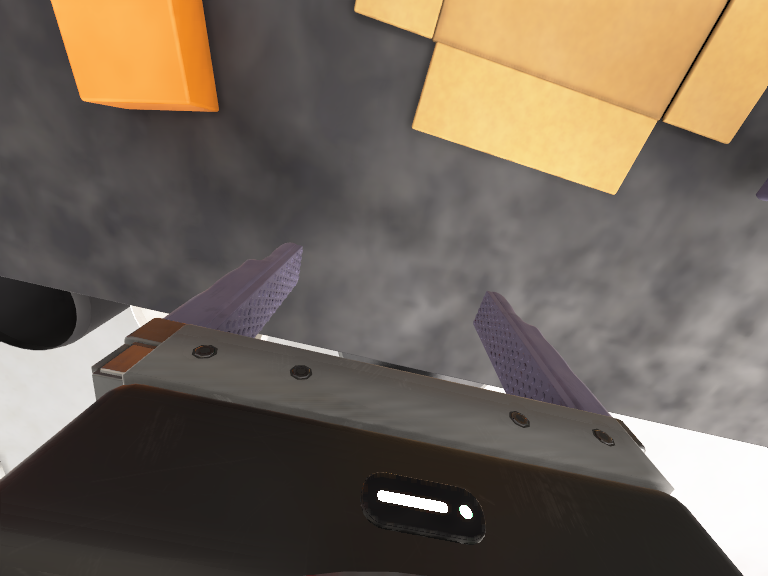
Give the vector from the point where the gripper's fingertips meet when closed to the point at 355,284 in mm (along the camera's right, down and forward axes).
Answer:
(-29, -2, 75)

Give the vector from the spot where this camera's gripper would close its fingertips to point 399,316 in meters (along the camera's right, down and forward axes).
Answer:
(0.009, 0.026, 0.085)

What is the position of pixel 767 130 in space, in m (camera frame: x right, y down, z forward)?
(0.258, -0.106, 0.207)

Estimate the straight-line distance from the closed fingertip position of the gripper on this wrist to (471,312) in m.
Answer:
0.111

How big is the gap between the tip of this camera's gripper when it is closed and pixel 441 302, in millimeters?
92

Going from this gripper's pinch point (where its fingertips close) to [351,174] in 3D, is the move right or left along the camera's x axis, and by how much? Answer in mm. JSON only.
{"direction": "left", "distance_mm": 28}

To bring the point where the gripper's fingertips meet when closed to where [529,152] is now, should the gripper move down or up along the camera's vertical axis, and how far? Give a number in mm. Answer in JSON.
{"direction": "up", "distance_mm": 92}

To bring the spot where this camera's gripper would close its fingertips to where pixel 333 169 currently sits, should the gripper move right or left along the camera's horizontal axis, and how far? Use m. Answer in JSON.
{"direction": "left", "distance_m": 0.042}

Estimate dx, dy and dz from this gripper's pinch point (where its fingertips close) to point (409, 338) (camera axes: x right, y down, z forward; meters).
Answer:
(0.019, 0.047, 0.094)

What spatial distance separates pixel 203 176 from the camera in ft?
0.756

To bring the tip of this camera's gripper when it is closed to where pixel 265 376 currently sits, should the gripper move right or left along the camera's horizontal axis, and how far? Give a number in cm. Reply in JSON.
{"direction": "left", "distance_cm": 2.9}

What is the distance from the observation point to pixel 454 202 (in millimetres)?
232

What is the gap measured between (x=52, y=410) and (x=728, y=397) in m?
2.500

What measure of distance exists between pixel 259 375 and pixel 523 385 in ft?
0.342

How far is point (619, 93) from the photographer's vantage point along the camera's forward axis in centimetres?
19.9

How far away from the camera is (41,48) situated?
20.2 cm

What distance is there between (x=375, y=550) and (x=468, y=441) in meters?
0.028

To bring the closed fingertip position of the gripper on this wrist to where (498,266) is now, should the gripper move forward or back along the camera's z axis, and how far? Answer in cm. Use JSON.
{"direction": "forward", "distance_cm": 6.4}

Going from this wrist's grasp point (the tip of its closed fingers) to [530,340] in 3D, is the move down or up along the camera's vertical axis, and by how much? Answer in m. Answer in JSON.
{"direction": "down", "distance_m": 0.024}

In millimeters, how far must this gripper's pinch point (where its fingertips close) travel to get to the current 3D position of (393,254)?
69
